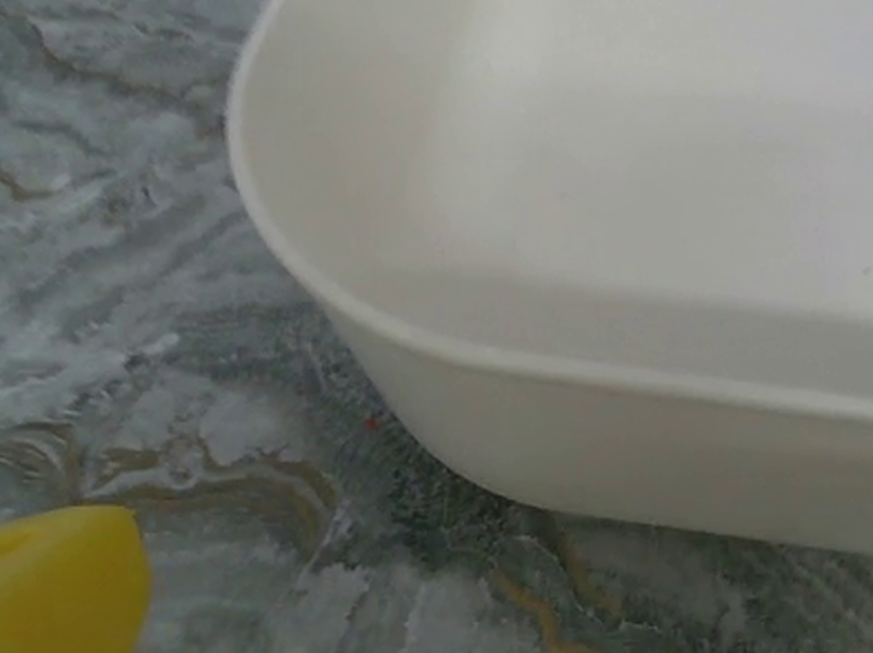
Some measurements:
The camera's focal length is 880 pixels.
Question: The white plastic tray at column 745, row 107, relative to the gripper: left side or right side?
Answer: right

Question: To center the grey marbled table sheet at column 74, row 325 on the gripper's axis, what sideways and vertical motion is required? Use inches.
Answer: left: 4.5 in and down: 1.3 in

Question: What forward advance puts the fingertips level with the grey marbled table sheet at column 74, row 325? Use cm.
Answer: 9.8 cm

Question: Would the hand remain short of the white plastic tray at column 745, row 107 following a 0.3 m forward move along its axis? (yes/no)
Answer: no

